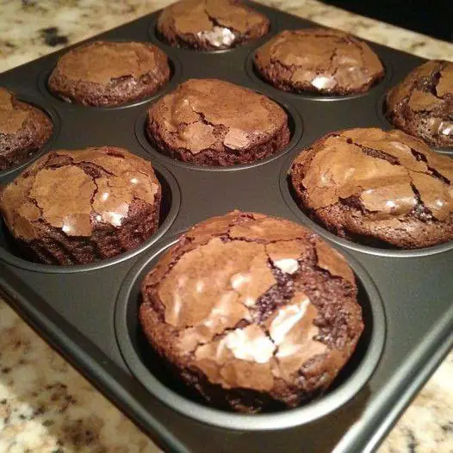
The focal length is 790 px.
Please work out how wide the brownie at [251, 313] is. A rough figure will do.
6 centimetres.

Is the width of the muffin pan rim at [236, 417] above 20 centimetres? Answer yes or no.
No.

